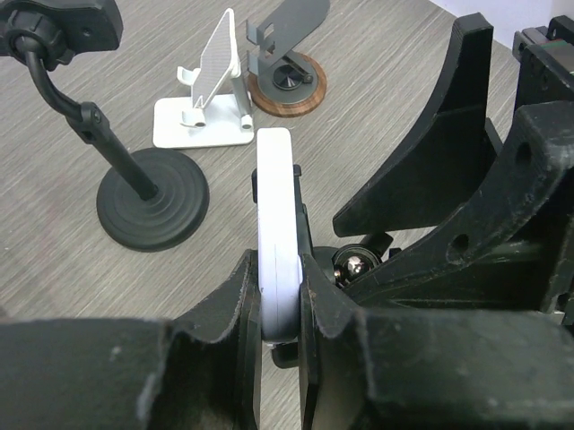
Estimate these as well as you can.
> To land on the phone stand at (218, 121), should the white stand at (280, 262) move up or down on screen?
Up.
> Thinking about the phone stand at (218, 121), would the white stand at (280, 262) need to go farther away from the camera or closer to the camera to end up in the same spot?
Farther.
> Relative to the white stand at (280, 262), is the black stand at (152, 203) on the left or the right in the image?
Left.
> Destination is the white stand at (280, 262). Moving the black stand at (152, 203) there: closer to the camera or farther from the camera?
Closer.
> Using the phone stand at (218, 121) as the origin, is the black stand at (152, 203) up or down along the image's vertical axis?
Down.
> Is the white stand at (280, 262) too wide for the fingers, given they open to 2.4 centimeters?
No.
